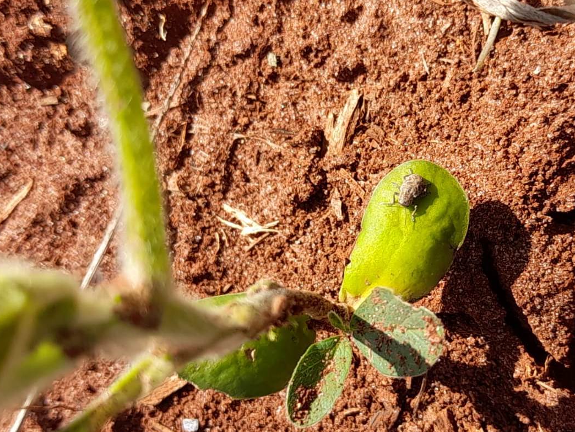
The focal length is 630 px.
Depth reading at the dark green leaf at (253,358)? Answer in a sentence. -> The dark green leaf at (253,358) appears at a camera distance of 8 centimetres.
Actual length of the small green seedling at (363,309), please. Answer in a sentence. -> The longest visible dimension of the small green seedling at (363,309) is 4 centimetres.
